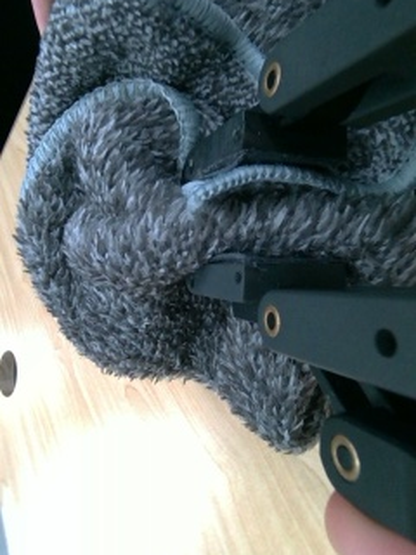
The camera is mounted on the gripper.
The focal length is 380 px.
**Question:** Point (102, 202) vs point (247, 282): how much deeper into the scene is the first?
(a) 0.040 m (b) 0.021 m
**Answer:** (b)

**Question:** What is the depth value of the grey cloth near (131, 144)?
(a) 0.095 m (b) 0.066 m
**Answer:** (a)

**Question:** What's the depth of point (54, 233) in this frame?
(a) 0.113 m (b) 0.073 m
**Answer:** (a)

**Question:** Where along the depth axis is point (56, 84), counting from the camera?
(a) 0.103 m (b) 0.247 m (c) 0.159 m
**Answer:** (a)

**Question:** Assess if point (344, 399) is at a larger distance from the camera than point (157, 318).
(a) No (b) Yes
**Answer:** (a)

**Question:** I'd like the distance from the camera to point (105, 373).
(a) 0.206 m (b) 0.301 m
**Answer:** (b)

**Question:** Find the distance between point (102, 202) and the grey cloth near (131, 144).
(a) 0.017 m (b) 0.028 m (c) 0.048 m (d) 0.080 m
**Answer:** (a)

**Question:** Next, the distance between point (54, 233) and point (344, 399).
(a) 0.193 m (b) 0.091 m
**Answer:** (b)

